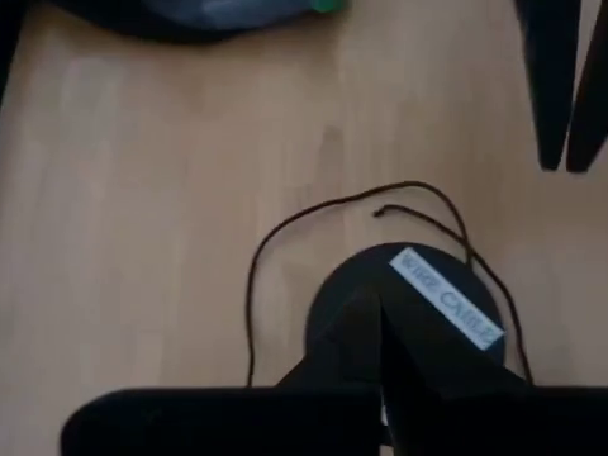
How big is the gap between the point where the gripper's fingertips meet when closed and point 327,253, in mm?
85

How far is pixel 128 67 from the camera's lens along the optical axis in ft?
0.868

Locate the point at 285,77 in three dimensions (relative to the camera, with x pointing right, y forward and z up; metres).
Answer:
(-0.010, 0.229, 0.083)

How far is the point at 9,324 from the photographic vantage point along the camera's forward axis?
229mm

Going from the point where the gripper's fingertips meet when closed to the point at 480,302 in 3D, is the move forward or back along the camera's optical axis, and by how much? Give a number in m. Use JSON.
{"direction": "forward", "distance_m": 0.033}

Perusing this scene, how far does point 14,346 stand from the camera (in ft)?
0.735

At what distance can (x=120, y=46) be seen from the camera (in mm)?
272

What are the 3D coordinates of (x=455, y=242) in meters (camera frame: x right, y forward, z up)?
(0.068, 0.177, -0.006)

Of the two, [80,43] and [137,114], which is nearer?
[137,114]

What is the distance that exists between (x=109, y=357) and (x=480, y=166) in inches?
7.84

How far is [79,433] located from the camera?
0.126 feet

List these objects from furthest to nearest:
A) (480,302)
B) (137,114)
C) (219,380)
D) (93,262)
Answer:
(137,114) > (93,262) > (219,380) > (480,302)

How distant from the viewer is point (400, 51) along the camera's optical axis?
0.702 feet

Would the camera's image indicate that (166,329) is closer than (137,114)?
Yes

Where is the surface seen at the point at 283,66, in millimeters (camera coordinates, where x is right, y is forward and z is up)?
(-11, 232, 90)

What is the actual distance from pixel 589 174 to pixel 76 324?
0.839ft

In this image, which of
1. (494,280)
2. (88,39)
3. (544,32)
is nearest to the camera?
(544,32)

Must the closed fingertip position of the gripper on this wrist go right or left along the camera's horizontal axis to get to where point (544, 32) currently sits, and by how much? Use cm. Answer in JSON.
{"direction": "right", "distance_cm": 3.8}

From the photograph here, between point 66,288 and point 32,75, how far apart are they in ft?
0.504

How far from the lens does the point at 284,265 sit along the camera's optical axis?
0.642 ft

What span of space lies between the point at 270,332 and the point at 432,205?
94 mm

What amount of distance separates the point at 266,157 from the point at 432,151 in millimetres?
84

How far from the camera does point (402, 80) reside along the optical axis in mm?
208

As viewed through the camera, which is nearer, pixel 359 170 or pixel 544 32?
pixel 544 32

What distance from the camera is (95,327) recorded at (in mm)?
214

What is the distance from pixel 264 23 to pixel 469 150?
0.135 m

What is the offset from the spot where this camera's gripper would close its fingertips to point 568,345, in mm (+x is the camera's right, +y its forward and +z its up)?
(84, 45, -27)
